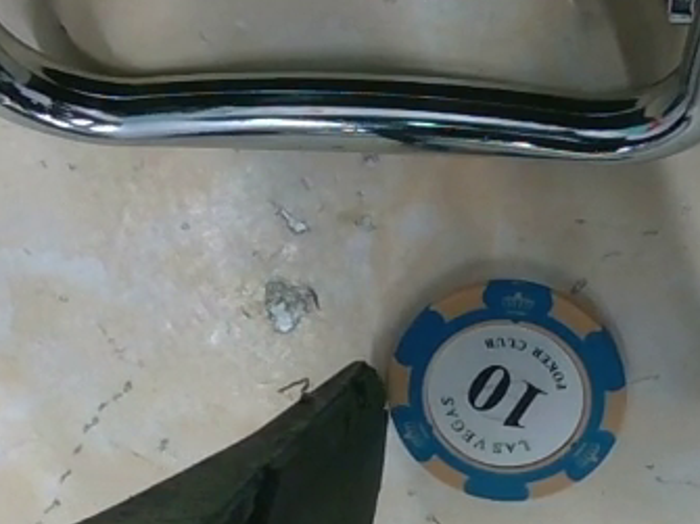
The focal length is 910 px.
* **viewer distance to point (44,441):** 0.176 meters
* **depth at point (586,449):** 0.149 meters
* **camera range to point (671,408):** 0.145 meters
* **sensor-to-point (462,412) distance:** 0.153 meters
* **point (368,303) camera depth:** 0.153 meters
